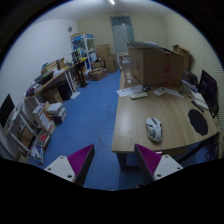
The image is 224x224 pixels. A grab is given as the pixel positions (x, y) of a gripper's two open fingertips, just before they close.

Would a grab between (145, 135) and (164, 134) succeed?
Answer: Yes

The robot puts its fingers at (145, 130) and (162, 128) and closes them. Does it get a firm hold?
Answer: Yes

